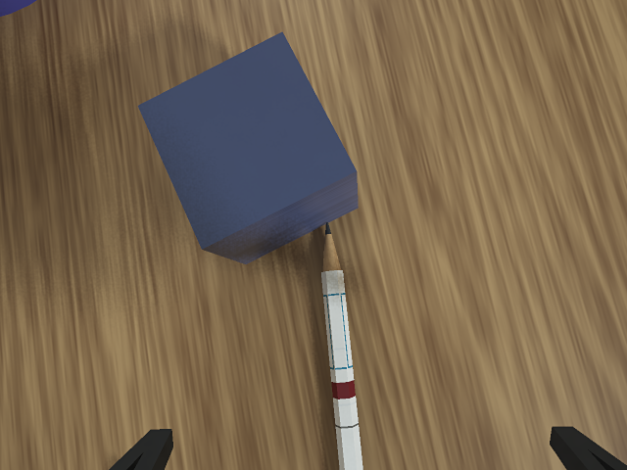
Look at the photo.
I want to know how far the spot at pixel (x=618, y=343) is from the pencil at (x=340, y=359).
Roughly 8.4 centimetres in a straight line.
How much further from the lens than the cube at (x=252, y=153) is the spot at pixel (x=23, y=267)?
Roughly 4.7 centimetres.
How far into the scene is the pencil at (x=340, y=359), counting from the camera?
The camera is 13.7 centimetres from the pencil at (x=340, y=359).
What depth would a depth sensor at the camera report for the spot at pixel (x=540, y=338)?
Roughly 13.8 centimetres from the viewpoint.
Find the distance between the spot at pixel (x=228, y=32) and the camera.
I'd say 16.5 centimetres.
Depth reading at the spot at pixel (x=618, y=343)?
Estimated at 13.5 centimetres.
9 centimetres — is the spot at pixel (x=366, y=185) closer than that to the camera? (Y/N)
N.
